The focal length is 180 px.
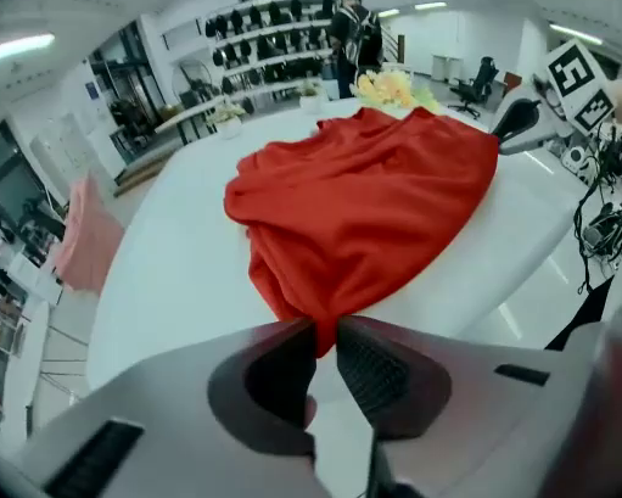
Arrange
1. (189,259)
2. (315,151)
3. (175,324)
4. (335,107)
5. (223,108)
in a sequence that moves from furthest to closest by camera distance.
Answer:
(335,107), (223,108), (315,151), (189,259), (175,324)

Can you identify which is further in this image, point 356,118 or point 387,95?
point 387,95

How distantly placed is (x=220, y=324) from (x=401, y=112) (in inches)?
21.56

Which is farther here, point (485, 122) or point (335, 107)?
point (485, 122)

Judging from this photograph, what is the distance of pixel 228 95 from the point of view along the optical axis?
2.00m

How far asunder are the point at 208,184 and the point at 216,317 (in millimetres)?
236

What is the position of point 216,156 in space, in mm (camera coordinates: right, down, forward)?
(-215, -198, 354)

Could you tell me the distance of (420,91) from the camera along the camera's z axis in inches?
13.38

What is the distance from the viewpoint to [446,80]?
306.5 centimetres

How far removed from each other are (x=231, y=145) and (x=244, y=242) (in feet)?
1.02

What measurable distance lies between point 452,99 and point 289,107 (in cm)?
357.7

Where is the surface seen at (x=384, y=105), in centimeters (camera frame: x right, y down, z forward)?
(19.3, -38.6, 38.1)

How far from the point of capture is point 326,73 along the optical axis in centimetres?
157.9

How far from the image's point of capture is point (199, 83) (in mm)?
1905

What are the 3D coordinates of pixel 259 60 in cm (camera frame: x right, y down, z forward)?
(-79.4, -258.9, 175.2)

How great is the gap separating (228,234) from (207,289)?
0.07 metres

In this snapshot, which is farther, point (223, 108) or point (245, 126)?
point (245, 126)

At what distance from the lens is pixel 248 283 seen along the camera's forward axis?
0.563ft

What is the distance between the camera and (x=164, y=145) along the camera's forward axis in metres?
2.91

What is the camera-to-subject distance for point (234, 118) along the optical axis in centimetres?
36.8

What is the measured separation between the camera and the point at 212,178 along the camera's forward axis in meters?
0.30

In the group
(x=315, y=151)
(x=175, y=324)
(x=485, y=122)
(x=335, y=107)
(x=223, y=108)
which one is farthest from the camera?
(x=485, y=122)

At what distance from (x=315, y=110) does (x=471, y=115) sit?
3900 mm
